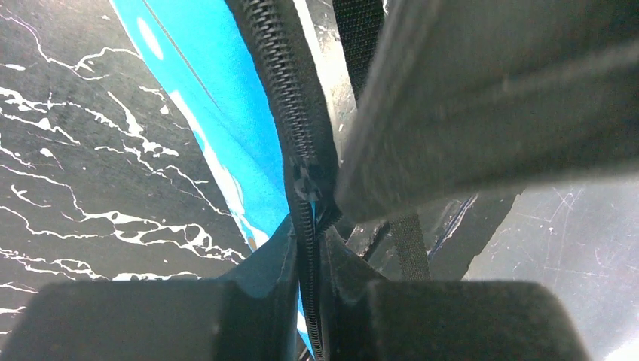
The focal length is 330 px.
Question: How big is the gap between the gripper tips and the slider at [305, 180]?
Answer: 2.1 inches

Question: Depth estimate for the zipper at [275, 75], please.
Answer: 3.4 inches

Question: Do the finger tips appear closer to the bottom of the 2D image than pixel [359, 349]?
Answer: No

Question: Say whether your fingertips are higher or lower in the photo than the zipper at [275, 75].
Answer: Lower

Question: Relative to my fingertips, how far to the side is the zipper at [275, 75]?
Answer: Left 0.3 inches

